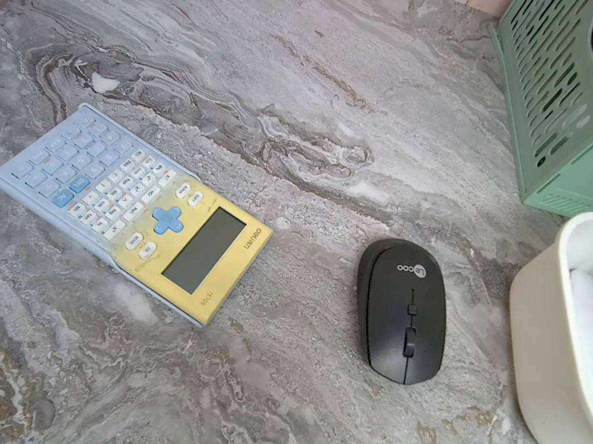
Width of the yellow-and-blue calculator at (94, 180) please. Report lengths in centimetres. Tell me briefly.
In reality, the yellow-and-blue calculator at (94, 180) is 7.9cm wide.
Longest side of the yellow-and-blue calculator at (94, 180) — how long, in centimetres? Use a full sentence.
In the real world, the longest dimension of the yellow-and-blue calculator at (94, 180) is about 15.9cm.
What is the depth value of the yellow-and-blue calculator at (94, 180), in centimetres? Use a full sentence.
The picture puts the yellow-and-blue calculator at (94, 180) at a depth of 23.3cm.
